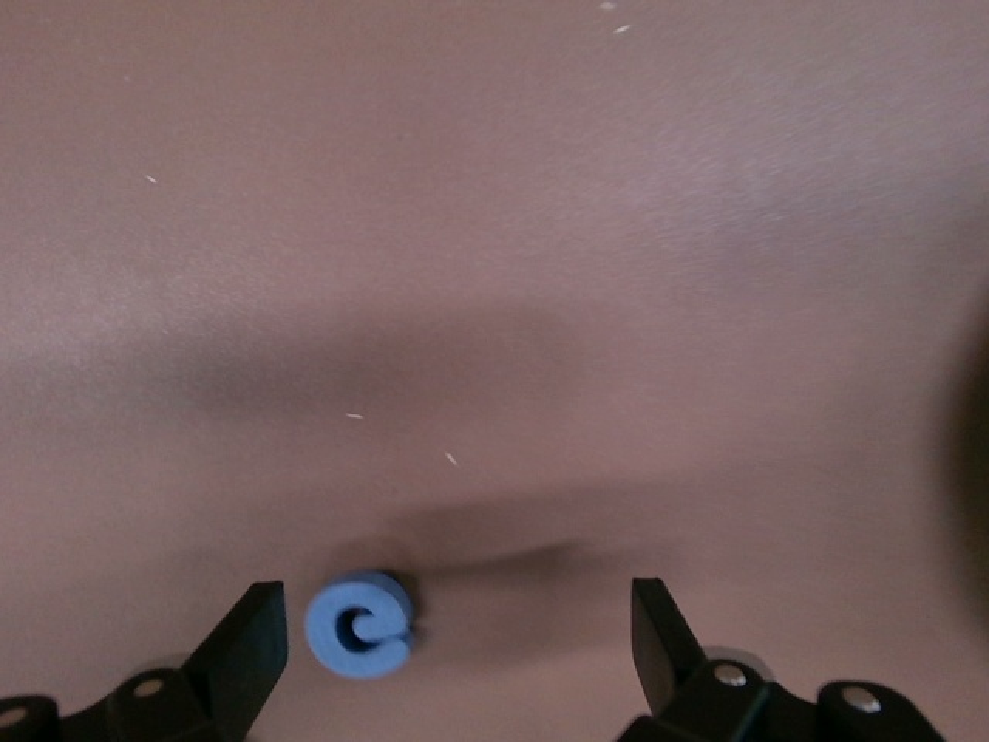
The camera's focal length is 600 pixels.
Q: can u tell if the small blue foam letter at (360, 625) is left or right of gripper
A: left
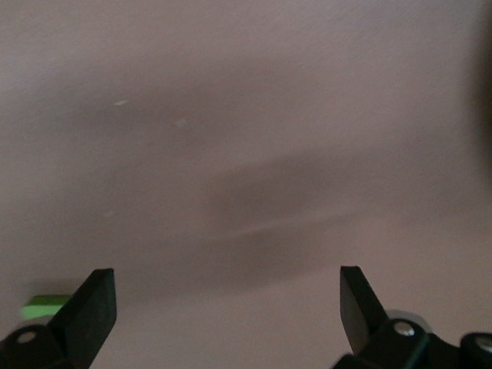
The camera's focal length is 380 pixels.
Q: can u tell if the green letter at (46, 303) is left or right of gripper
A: left
